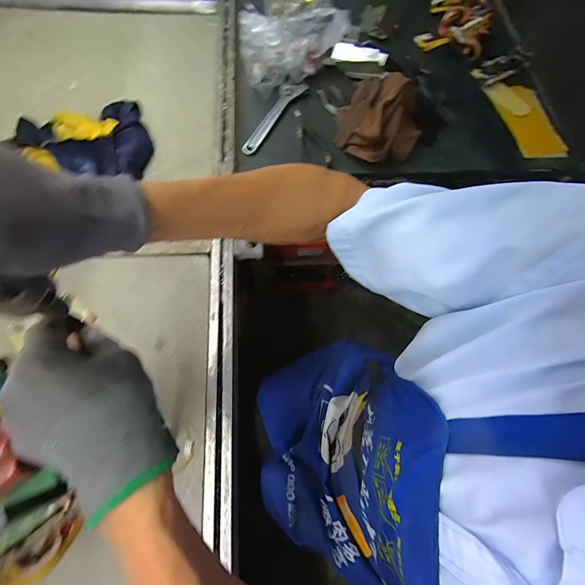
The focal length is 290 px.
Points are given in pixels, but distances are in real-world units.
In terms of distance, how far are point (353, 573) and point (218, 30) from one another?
1.203 m

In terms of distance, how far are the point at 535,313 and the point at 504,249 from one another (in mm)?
44

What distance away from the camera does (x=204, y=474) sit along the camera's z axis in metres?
0.417

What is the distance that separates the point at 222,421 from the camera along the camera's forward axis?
1.469 feet

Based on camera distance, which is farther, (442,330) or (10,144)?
(10,144)

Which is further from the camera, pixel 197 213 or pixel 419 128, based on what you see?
pixel 419 128

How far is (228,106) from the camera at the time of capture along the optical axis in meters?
0.676

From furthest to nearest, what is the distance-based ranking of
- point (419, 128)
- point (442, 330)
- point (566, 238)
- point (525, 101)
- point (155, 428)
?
point (525, 101), point (419, 128), point (442, 330), point (155, 428), point (566, 238)

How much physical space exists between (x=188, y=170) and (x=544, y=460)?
2.246 feet

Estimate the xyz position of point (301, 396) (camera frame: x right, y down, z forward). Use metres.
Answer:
(0.018, 0.200, 0.553)

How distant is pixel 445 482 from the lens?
21.2 centimetres

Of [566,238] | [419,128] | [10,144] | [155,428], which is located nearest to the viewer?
[566,238]

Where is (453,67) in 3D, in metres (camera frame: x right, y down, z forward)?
(0.417, -0.584, 0.745)

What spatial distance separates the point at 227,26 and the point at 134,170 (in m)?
0.533

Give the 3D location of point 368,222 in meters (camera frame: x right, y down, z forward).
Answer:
(0.068, -0.063, 0.256)

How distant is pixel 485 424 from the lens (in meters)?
0.197

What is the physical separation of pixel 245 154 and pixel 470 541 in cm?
66.2

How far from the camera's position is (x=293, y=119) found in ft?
2.141

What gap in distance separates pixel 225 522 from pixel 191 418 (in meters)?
0.146

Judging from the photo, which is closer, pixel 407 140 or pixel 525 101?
pixel 407 140

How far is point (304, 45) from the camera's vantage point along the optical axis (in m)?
0.605

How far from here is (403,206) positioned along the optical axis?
235 mm

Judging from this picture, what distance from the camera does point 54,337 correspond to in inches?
8.01
